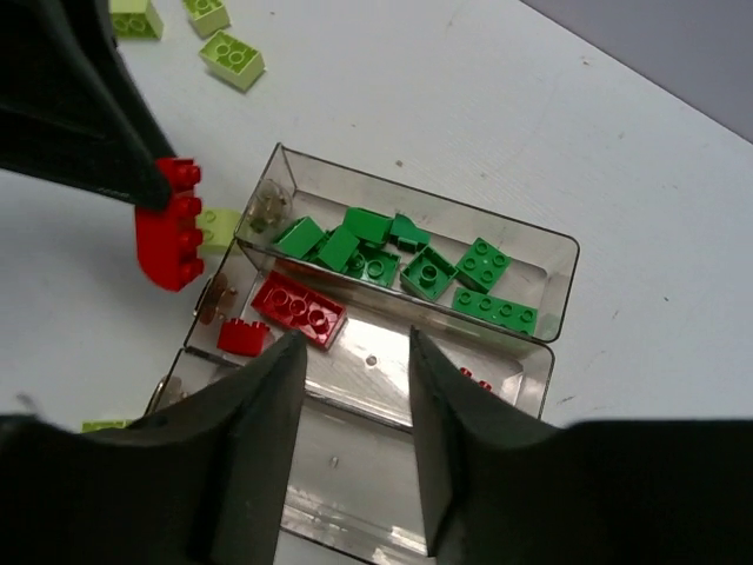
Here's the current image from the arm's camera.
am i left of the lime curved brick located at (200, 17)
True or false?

False

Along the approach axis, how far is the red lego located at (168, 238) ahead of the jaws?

7.5 centimetres

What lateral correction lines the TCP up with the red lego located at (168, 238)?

Left by 9.4 centimetres

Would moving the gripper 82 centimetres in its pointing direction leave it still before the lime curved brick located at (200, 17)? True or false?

False

